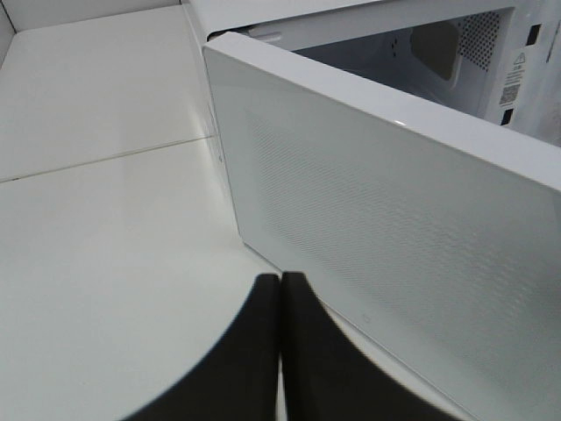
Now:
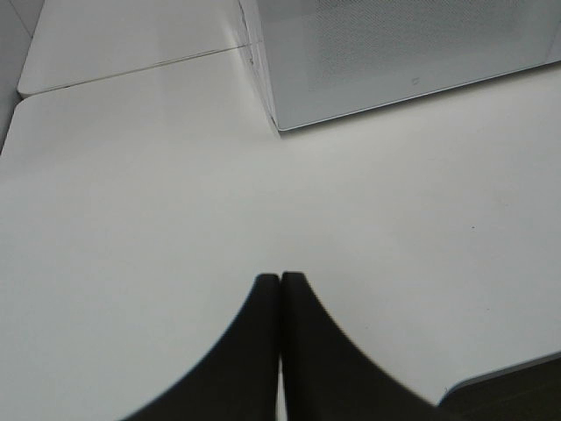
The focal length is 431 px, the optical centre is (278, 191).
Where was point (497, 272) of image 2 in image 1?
out of view
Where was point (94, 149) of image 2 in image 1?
[44, 257]
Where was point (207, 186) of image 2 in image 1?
[170, 307]
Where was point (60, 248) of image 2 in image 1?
out of view
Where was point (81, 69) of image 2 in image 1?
[36, 158]
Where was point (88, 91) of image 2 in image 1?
[42, 184]
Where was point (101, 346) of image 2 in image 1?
out of view
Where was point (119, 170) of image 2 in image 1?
[72, 285]
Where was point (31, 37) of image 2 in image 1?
out of view
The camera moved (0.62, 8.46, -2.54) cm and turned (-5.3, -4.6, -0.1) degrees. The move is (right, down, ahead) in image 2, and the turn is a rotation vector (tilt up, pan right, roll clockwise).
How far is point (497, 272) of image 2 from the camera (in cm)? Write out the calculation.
In image 1: out of view, so can't triangulate
Estimated depth ≈ 38.1 cm
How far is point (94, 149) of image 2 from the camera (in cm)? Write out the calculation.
In image 1: (44, 257)
Lens distortion: small
Without the rotation = (44, 257) rotated by (5.3, 4.6, 0.1) degrees = (89, 215)
Disparity in y = 215 − 149 = 66 px
Pixels from centre = 215 − 191 = 24 px
Depth = (focal length × move down − pixels from centre × move ahead) ÷ disparity = (431 × 8.46 − 24 × (-2.54)) ÷ 66 = (3646.26 − (-60.96)) ÷ 66 = 3707.22 ÷ 66 = 56.2 cm
